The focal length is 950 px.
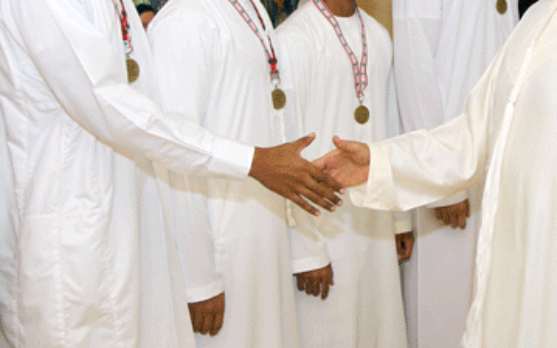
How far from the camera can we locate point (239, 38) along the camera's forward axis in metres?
2.92

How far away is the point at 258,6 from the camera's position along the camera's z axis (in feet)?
10.1

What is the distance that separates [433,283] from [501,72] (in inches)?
56.0

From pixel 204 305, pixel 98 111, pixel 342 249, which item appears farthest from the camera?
pixel 342 249

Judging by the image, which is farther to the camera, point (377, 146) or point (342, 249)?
point (342, 249)

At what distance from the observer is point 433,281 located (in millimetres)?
3720

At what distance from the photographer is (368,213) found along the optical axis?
3373 millimetres

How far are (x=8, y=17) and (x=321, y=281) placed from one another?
4.45ft

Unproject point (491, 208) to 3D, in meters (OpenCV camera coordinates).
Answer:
(0.54, 0.09, 2.38)

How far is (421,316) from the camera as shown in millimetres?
3746

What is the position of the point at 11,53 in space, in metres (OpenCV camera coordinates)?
(-0.67, -0.30, 2.47)

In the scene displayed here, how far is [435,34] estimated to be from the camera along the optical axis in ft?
11.9

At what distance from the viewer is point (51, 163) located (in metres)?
2.44

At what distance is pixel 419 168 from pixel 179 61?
79 centimetres

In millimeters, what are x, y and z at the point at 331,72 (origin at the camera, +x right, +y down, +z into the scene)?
(186, -358, 3338)

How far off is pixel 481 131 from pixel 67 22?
1.13 m

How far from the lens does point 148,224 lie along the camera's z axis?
263 cm

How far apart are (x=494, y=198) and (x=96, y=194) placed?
3.28 feet

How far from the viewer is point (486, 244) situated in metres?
2.40

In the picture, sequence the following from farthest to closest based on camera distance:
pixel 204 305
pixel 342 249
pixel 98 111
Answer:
pixel 342 249 > pixel 204 305 > pixel 98 111

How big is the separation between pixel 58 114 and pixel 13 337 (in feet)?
1.88

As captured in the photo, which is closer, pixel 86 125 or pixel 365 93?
pixel 86 125
